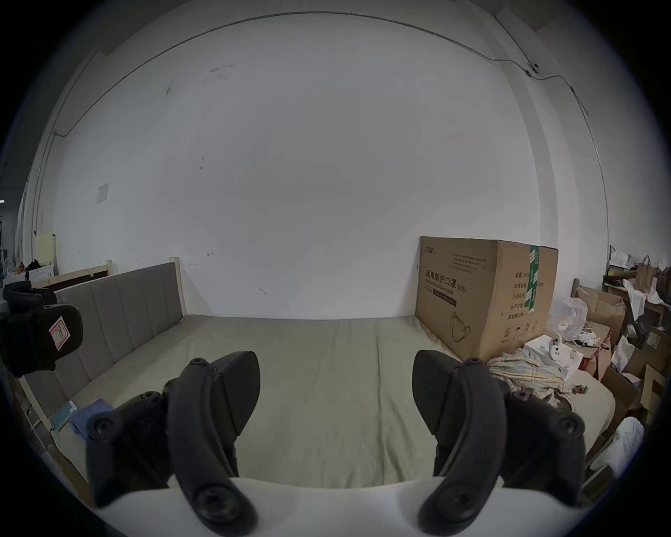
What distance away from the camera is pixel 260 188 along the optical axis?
100.0 cm

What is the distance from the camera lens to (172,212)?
3.169 feet

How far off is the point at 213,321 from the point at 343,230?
0.922 m

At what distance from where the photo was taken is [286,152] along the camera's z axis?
976mm

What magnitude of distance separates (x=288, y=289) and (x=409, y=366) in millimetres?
745

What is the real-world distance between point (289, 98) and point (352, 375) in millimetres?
1494

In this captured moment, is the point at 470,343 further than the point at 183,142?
No

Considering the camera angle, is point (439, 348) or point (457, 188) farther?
point (457, 188)

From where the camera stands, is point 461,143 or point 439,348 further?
point 461,143

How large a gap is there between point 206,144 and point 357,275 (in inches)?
49.85

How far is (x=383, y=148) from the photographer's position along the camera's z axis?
3.290 feet

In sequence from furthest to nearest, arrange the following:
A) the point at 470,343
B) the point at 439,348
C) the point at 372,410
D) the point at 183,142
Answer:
1. the point at 183,142
2. the point at 439,348
3. the point at 470,343
4. the point at 372,410

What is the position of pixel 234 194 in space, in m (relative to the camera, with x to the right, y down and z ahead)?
(-0.576, -0.423, 0.992)

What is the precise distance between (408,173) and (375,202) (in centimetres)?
27.8

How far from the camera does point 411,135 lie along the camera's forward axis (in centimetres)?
98.8

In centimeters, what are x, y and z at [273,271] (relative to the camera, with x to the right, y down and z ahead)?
(-34.4, 1.4, 107.6)

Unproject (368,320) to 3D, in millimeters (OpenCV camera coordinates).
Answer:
(191, 298, 1116)

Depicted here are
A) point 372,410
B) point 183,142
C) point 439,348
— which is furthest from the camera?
point 183,142

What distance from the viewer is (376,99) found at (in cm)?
94.2

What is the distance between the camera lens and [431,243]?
3.252 feet

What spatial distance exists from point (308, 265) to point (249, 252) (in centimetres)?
34.3

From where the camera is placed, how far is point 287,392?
527mm

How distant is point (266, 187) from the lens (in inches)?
39.42
